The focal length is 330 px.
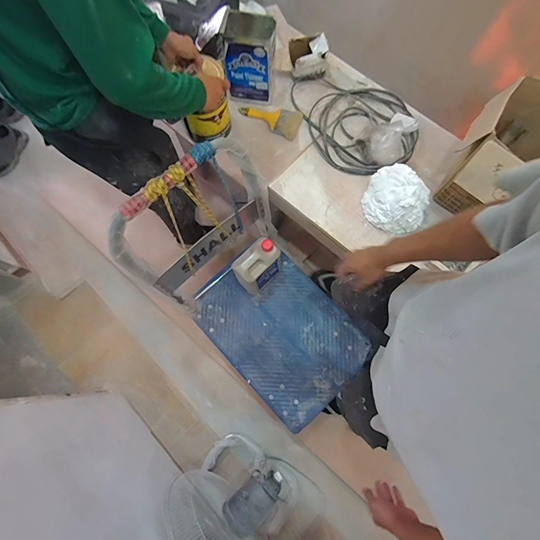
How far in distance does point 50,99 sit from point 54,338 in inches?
48.18

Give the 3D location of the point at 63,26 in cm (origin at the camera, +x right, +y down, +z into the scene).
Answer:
(-29.5, -34.8, 49.6)

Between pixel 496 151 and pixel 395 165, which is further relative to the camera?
pixel 395 165

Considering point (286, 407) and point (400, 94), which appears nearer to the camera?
point (286, 407)

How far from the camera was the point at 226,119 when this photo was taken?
1.129 metres

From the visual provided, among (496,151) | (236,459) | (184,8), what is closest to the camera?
(496,151)

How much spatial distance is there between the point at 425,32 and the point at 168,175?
3.395 feet

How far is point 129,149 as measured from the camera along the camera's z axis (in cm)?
81.1

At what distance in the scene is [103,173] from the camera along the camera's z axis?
0.917 meters

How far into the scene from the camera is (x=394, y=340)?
485 mm

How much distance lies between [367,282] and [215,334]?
2.632 ft

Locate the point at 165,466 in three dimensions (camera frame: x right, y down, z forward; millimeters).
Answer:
(-367, 698, 1136)

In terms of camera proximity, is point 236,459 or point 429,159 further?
point 236,459

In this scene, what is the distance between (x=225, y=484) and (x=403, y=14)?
178.2cm

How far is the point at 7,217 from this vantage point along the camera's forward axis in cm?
158.5

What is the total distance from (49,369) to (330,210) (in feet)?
4.639

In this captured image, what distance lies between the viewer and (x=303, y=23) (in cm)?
145.0

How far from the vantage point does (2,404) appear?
0.845 meters

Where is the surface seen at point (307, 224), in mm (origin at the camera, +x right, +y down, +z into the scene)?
(134, -155, 1147)

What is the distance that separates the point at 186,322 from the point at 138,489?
2.258ft

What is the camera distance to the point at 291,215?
1.178m

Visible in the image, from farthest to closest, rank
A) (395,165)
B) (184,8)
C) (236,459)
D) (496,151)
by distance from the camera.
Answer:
1. (236,459)
2. (184,8)
3. (395,165)
4. (496,151)

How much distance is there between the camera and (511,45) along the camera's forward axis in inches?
38.83
